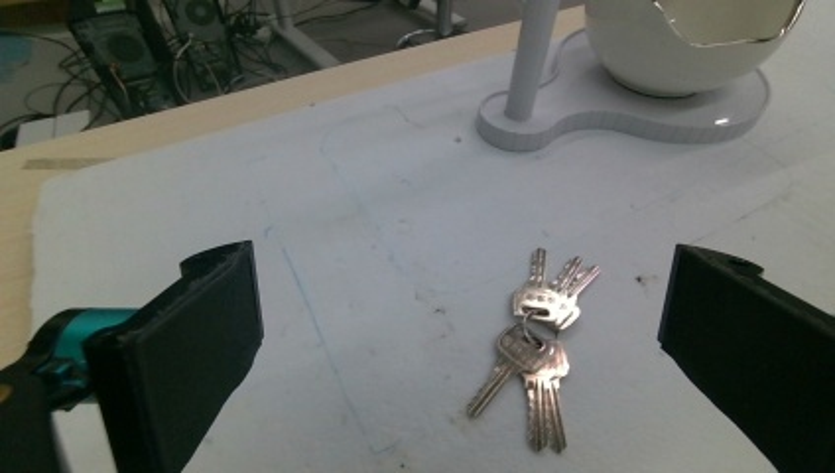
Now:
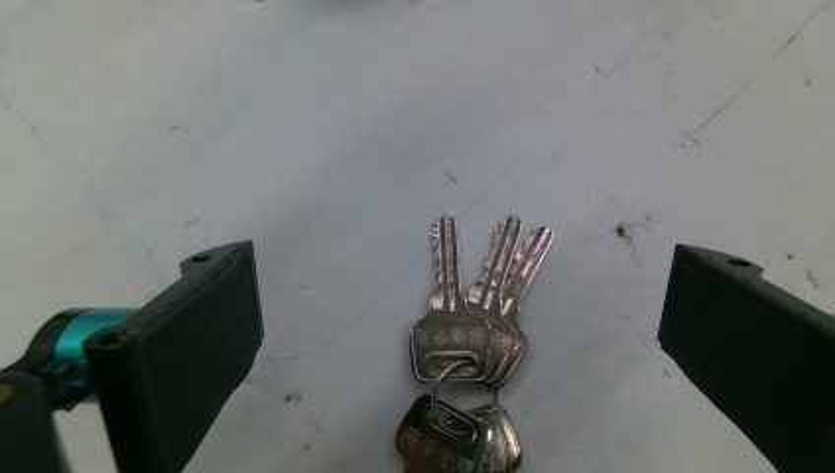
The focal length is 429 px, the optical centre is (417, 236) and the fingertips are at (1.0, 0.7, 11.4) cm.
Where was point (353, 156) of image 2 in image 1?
[494, 213]
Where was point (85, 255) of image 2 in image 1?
[345, 222]
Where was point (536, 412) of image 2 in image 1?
[580, 353]
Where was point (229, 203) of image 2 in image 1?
[425, 218]
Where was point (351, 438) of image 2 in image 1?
[469, 338]
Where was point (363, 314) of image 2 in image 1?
[487, 281]
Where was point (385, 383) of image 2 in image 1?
[494, 316]
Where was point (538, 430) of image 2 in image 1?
[580, 362]
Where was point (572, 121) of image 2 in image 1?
[615, 225]
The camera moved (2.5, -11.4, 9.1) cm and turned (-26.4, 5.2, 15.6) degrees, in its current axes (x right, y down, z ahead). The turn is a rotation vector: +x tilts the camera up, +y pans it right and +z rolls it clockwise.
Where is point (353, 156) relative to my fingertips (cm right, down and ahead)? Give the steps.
Same point in image 1: (494, 213)
Lens distortion: small
Without the rotation = (494, 213) rotated by (26.4, -5.2, -15.6) degrees = (423, -21)
Disparity in y = -21 - 156 = -177 px
Pixels from centre = -21 - 236 = -257 px
Depth = (focal length * move down - pixels from centre * move ahead) / disparity = (429 * (-11.4) - (-257) * 9.1) / (-177) = (-4890.6 - (-2338.7)) / (-177) = -2551.9 / (-177) = 14.4 cm
Right of the camera = (x - centre x) * depth / focal length = (353 - 417) * 14.4 / 429 = -2.1 cm
Down from the camera = (y - centre y) * depth / focal length = (156 - 236) * 14.4 / 429 = -2.7 cm
From the fingertips = (right, down, depth) - fingertips = (-2.1, -2.7, 14.4) - (1.0, 0.7, 11.4) = (-3.1, -3.4, 3.0) cm
Would the fingertips close on that exact spot? no
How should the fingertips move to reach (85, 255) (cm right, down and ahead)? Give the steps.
Same point in image 1: (345, 222)
Lens distortion: small
Without the rotation = (345, 222) rotated by (26.4, -5.2, -15.6) degrees = (262, 36)
Disparity in y = 36 - 255 = -219 px
Pixels from centre = 36 - 236 = -200 px
Depth = (focal length * move down - pixels from centre * move ahead) / disparity = (429 * (-11.4) - (-200) * 9.1) / (-219) = (-4890.6 - (-1820)) / (-219) = -3070.6 / (-219) = 14.0 cm
Right of the camera: about -11.0 cm
Down from the camera: about 0.6 cm
From the fingertips = (right, down, depth) - fingertips = (-11.0, 0.6, 14.0) - (1.0, 0.7, 11.4) = (-12.0, -0.1, 2.6) cm
Would the fingertips close on that exact spot? no
